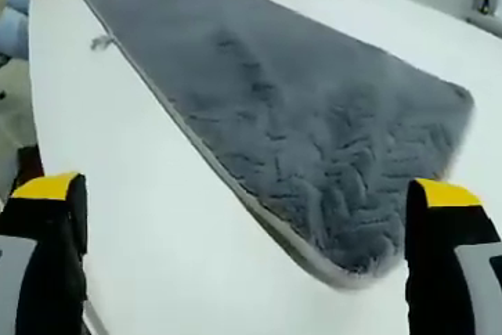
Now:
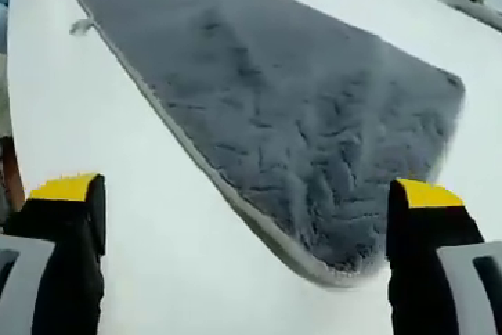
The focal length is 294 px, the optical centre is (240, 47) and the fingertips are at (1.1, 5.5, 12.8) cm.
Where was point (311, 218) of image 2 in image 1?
[325, 224]
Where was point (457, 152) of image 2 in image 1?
[465, 162]
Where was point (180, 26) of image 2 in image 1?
[196, 43]
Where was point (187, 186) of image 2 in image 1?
[208, 193]
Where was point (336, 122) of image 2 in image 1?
[347, 135]
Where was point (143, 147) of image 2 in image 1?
[165, 157]
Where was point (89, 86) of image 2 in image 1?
[111, 99]
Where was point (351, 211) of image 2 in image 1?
[363, 217]
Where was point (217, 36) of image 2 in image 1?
[232, 52]
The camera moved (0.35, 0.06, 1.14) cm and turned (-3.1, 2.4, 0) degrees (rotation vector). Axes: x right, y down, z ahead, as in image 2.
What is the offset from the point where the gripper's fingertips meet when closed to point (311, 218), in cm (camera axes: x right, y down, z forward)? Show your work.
Same point in image 1: (325, 224)
Lens distortion: too large to triangulate
Estimated depth ≈ 13.2 cm
Right of the camera ≈ 3.7 cm
Down from the camera ≈ 9.0 cm
From the fingertips = (right, down, depth) − fingertips = (3.7, 9.0, 13.2) − (1.1, 5.5, 12.8) = (2.6, 3.5, 0.4) cm
Would closing now pinch that exact spot? no
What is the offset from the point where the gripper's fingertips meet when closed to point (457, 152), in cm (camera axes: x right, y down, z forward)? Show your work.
Same point in image 1: (465, 162)
Lens distortion: too large to triangulate
Estimated depth ≈ 19.2 cm
Right of the camera ≈ 18.9 cm
Down from the camera ≈ 9.2 cm
From the fingertips = (right, down, depth) − fingertips = (18.9, 9.2, 19.2) − (1.1, 5.5, 12.8) = (17.8, 3.7, 6.4) cm
Would closing now pinch that exact spot? no
